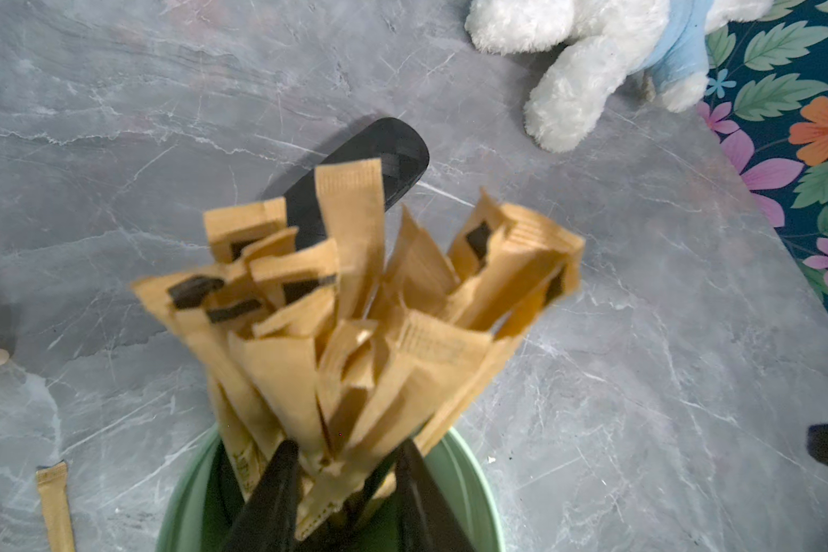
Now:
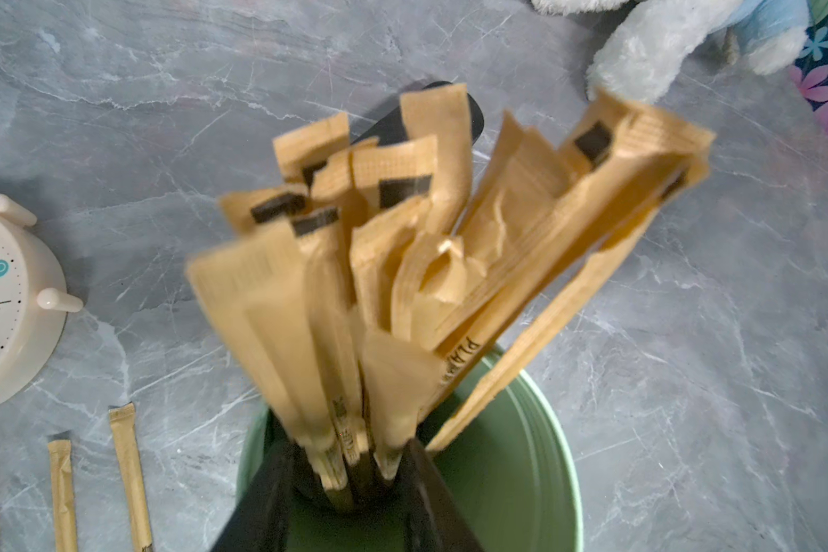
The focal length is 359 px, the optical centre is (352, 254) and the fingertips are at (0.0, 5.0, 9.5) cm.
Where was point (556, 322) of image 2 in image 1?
[473, 391]
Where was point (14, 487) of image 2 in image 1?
out of view
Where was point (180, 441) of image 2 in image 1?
[119, 499]
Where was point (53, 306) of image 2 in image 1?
out of view
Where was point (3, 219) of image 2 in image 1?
out of view
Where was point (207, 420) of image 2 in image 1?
[149, 473]
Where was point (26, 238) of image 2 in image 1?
out of view
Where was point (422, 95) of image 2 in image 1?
[338, 170]
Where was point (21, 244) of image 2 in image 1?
out of view
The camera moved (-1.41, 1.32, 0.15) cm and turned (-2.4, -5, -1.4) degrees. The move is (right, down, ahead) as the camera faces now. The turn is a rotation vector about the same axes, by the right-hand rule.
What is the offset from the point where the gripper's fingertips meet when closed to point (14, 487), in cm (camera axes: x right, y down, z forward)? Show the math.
In image 1: out of view, so can't triangulate
Depth ~ 21.5 cm
Right of the camera ~ -20.4 cm
Down from the camera ~ 13.2 cm
Offset = (right, down, depth) - fingertips = (-20.4, 13.2, 21.5) - (0.0, 5.0, 9.5) = (-20.4, 8.2, 12.0) cm
Between the fingers? no
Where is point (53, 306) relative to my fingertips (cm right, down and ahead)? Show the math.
In image 1: out of view, so can't triangulate
Depth ~ 21.6 cm
Right of the camera ~ -18.0 cm
Down from the camera ~ 2.9 cm
Offset = (right, down, depth) - fingertips = (-18.0, 2.9, 21.6) - (0.0, 5.0, 9.5) = (-18.0, -2.1, 12.1) cm
Between the fingers? no
